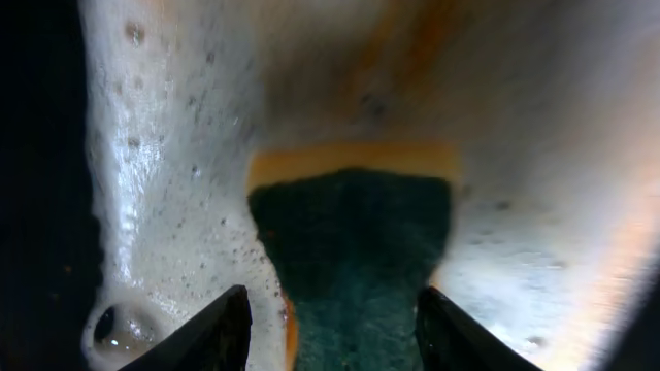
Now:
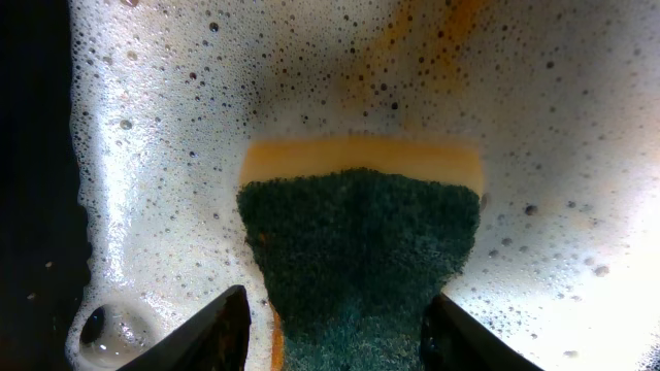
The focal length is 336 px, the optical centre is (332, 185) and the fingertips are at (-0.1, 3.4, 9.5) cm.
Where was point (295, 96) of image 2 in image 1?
[288, 112]
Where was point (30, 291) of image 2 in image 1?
[51, 291]
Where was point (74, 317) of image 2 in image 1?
[88, 316]
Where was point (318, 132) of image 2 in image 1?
[310, 142]
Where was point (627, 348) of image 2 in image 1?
[584, 335]
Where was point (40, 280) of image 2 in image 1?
[59, 282]
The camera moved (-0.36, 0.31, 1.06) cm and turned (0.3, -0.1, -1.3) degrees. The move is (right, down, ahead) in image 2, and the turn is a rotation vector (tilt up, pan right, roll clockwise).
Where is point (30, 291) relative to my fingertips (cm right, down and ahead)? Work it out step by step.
Match in image 1: (51, 291)
Lens distortion: small
Without the rotation = (51, 291) rotated by (-0.3, 0.1, 1.3) degrees = (49, 286)
Shift in x = 49 - 30 = 19 px
Pixels from centre = 49 - 332 = -283 px
Depth = (focal length · move right - pixels from centre · move ahead) / shift = (336 · (-0.36) - (-283) · 1.06) / 19 = (-120.96 - (-299.98)) / 19 = 179.02 / 19 = 9.4 cm
Right of the camera = (x - centre x) · depth / focal length = (30 - 332) · 9.4 / 336 = -8.4 cm
Down from the camera = (y - centre y) · depth / focal length = (291 - 185) · 9.4 / 336 = 3.0 cm
Offset = (right, down, depth) - fingertips = (-8.4, 3.0, 9.4) - (-0.1, 3.4, 9.5) = (-8.3, -0.4, -0.1) cm
Would closing now pinch that exact spot? no
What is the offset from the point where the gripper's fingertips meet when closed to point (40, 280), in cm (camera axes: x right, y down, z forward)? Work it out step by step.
Match in image 1: (59, 282)
Lens distortion: small
Without the rotation = (59, 282) rotated by (-0.3, 0.1, 1.3) degrees = (57, 278)
Shift in x = 57 - 40 = 17 px
Pixels from centre = 57 - 332 = -275 px
Depth = (focal length · move right - pixels from centre · move ahead) / shift = (336 · (-0.36) - (-275) · 1.06) / 17 = (-120.96 - (-291.5)) / 17 = 170.54 / 17 = 10.0 cm
Right of the camera = (x - centre x) · depth / focal length = (40 - 332) · 10.0 / 336 = -8.7 cm
Down from the camera = (y - centre y) · depth / focal length = (280 - 185) · 10.0 / 336 = 2.8 cm
Offset = (right, down, depth) - fingertips = (-8.7, 2.8, 10.0) - (-0.1, 3.4, 9.5) = (-8.6, -0.6, 0.5) cm
Would closing now pinch that exact spot? no
